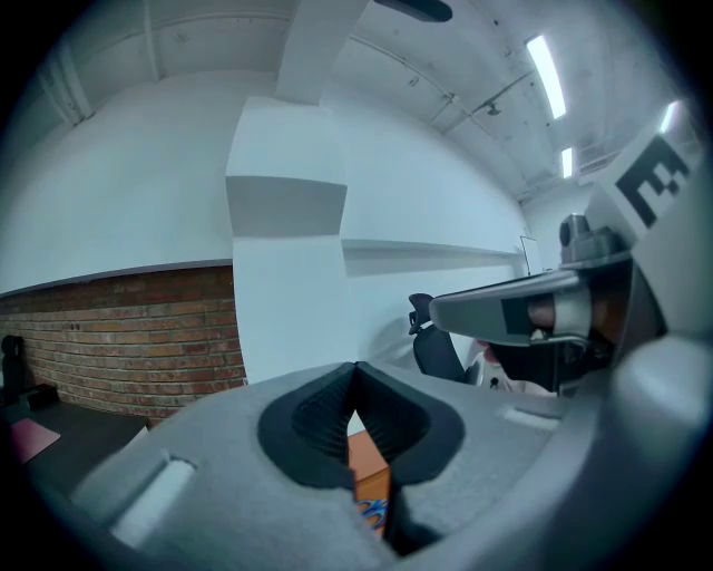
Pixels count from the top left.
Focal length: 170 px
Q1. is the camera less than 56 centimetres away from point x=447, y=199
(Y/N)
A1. N

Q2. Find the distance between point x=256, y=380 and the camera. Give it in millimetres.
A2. 483 millimetres

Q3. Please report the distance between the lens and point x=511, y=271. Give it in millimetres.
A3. 1962 millimetres

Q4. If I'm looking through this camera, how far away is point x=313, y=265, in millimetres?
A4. 622 millimetres

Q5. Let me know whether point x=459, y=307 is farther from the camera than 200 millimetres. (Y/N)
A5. N

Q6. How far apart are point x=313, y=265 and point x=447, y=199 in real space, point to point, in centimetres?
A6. 124.5 centimetres

